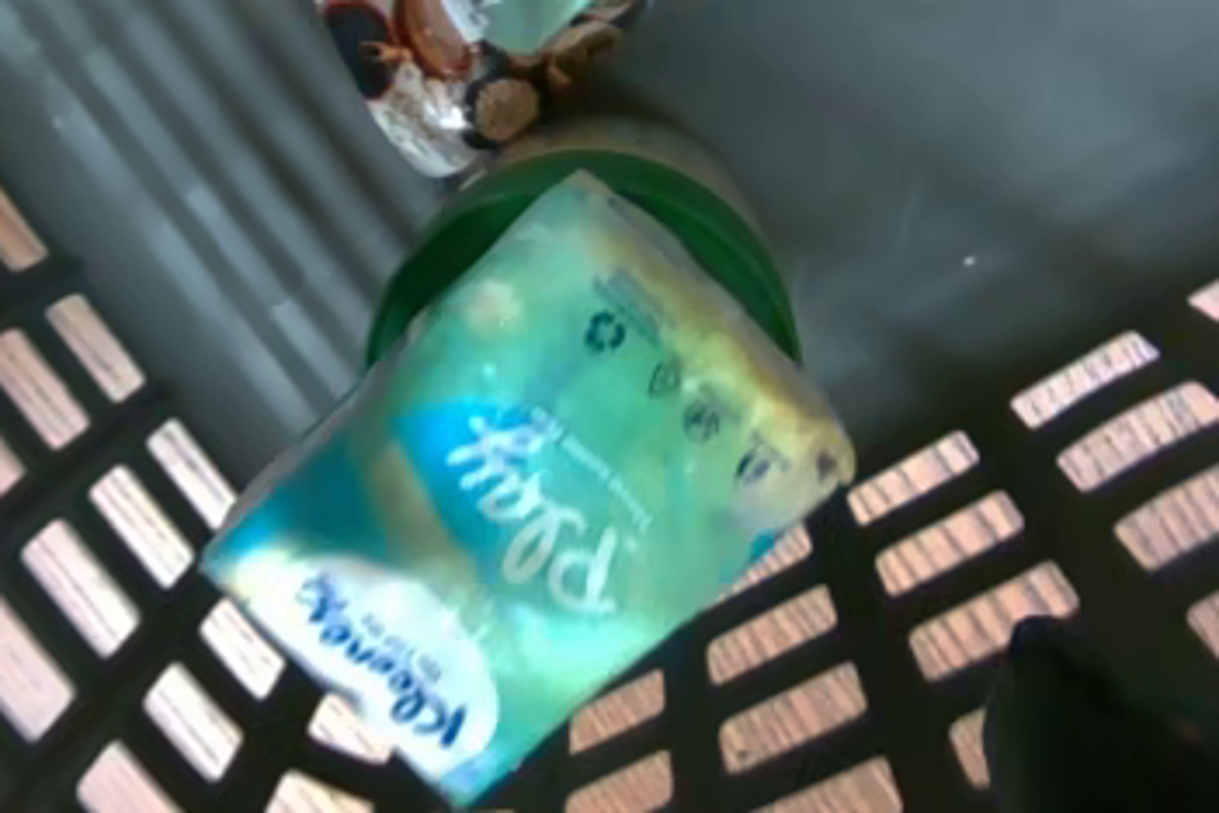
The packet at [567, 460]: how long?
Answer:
~7.6 cm.
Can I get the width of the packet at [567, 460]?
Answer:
~4.9 cm.
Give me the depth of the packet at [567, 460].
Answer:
~14.0 cm.
